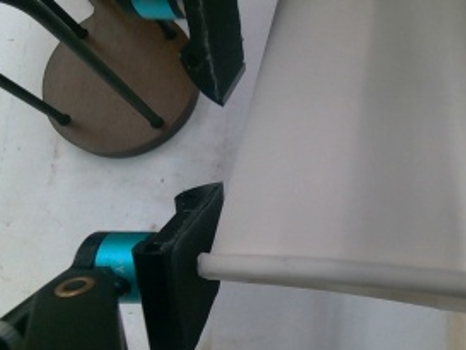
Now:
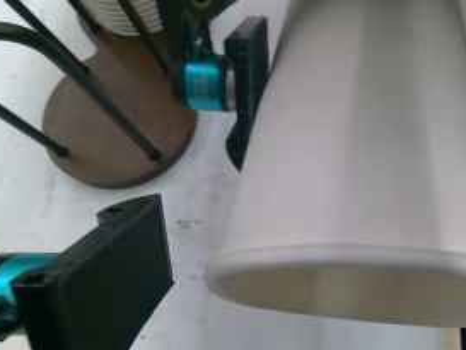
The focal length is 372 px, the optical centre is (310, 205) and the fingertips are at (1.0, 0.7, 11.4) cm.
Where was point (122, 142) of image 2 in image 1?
[123, 109]
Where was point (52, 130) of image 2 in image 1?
[52, 97]
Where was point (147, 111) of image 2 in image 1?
[148, 76]
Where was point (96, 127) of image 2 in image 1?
[96, 94]
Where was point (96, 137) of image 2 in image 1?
[97, 104]
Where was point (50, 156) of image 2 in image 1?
[52, 124]
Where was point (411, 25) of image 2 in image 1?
out of view
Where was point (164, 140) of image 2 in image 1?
[167, 107]
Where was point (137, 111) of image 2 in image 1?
[138, 76]
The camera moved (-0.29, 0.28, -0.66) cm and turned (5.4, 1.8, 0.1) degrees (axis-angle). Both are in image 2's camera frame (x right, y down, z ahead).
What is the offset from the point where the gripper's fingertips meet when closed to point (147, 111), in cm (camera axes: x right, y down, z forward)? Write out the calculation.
Match in image 1: (148, 76)
Lens distortion: small
Without the rotation = (148, 76) rotated by (-5.4, -1.8, -0.1) degrees = (138, 113)
Disparity in x = 138 - 147 = -9 px, too small to triangulate
Depth: about 25.7 cm
Right of the camera = (x - centre x) * depth / focal length = (147 - 310) * 25.7 / 372 = -11.3 cm
Down from the camera = (y - centre y) * depth / focal length = (111 - 205) * 25.7 / 372 = -6.5 cm
Offset = (right, down, depth) - fingertips = (-11.3, -6.5, 25.7) - (1.0, 0.7, 11.4) = (-12.3, -7.2, 14.3) cm
Would the fingertips close on that exact spot? no
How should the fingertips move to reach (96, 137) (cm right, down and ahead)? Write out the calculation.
Match in image 1: (97, 104)
Lens distortion: small
Without the rotation = (97, 104) rotated by (-5.4, -1.8, -0.1) degrees = (86, 140)
Disparity in x = 86 - 96 = -10 px
Pixels from centre = 86 - 310 = -224 px
Depth = (focal length * move right - pixels from centre * move ahead) / disparity = (372 * (-0.29) - (-224) * (-0.66)) / (-10) = (-107.88 - 147.84) / (-10) = -255.72 / (-10) = 25.6 cm
Right of the camera: about -14.9 cm
Down from the camera: about -4.7 cm
Offset = (right, down, depth) - fingertips = (-14.9, -4.7, 25.6) - (1.0, 0.7, 11.4) = (-15.9, -5.4, 14.2) cm
Would the fingertips close on that exact spot? no
